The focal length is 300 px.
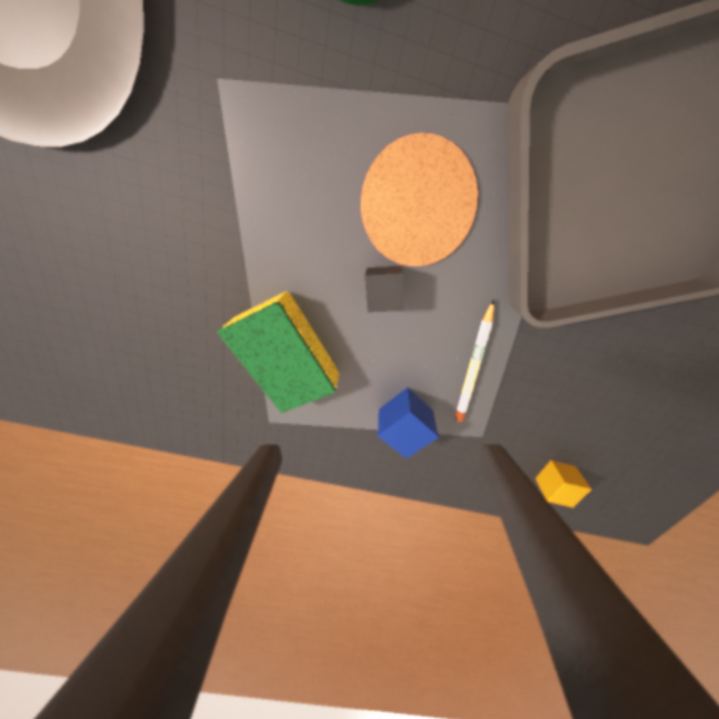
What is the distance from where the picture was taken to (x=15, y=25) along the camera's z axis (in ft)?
0.760

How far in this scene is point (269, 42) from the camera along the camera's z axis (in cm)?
22.3

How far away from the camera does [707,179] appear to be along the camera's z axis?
22.4 centimetres

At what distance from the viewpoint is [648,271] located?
0.846ft

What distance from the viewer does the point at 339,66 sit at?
8.82 inches

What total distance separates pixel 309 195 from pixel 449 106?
122 mm

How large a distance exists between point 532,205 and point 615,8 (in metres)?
0.115

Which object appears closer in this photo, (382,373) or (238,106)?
(238,106)

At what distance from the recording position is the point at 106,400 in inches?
15.31

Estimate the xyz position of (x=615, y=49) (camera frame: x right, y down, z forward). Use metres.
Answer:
(0.170, -0.202, 0.198)

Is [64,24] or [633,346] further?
[633,346]

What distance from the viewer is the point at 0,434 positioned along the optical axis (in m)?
1.357

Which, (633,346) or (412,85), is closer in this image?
(412,85)

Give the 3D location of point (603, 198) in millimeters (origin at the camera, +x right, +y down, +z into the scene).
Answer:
(199, -128, 237)

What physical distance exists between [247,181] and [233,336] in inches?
5.08

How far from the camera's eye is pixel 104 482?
145.9 centimetres

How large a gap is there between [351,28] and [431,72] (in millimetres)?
59

